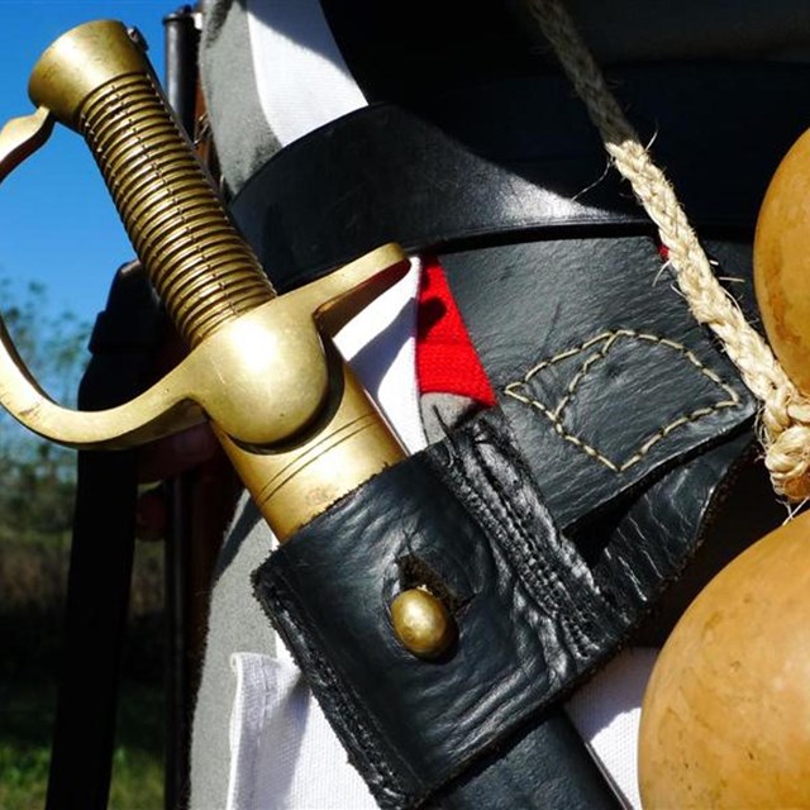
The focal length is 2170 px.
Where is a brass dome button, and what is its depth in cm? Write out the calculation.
Pixel: (422, 623)
Edges: (401, 592), (442, 652)
Apparent size = √((442 − 401)² + (652 − 592)²) = 73 px
Real size ≈ 2.3 cm
Distance = focal length × real size ÷ apparent size = 2170 × 2.3 ÷ 73 = 68.4 cm
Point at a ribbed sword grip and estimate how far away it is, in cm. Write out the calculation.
Pixel: (171, 208)
Edges: (105, 84), (229, 319)
Apparent size = √((229 − 105)² + (319 − 84)²) = 266 px
Real size ≈ 9.3 cm
Distance = focal length × real size ÷ apparent size = 2170 × 9.3 ÷ 266 = 75.9 cm
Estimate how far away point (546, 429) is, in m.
0.697
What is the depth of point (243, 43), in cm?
82.8
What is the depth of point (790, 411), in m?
0.640
